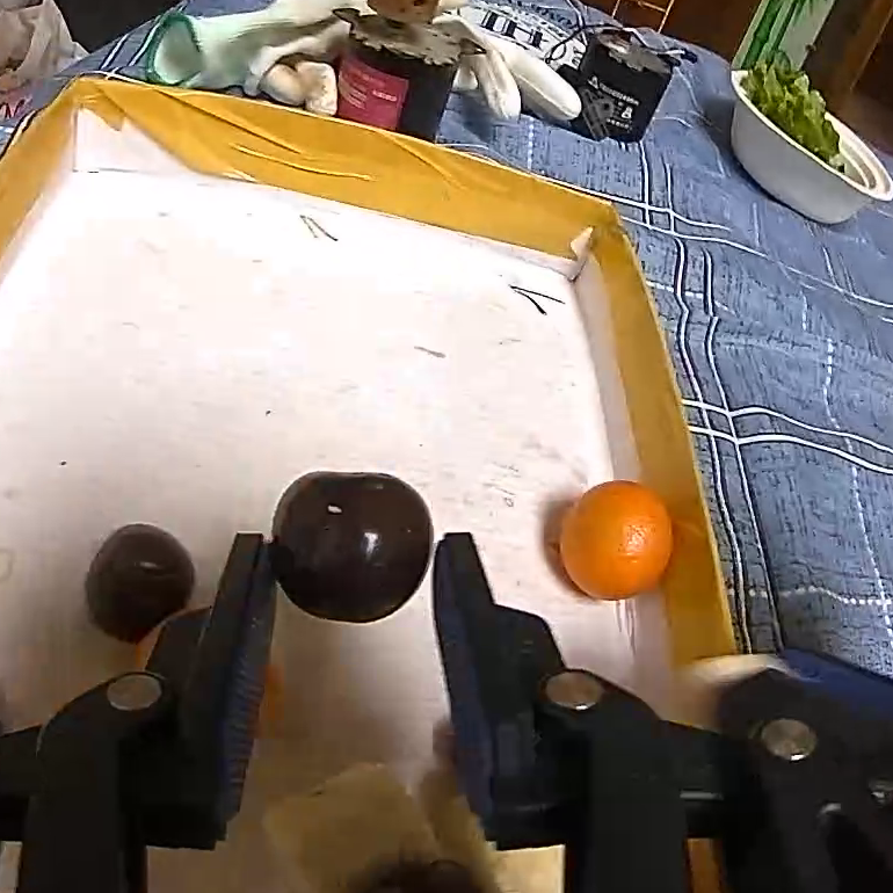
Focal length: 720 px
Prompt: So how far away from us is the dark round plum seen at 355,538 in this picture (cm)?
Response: 12 centimetres, roughly.

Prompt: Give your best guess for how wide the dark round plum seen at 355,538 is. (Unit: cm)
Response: Just about 3 centimetres.

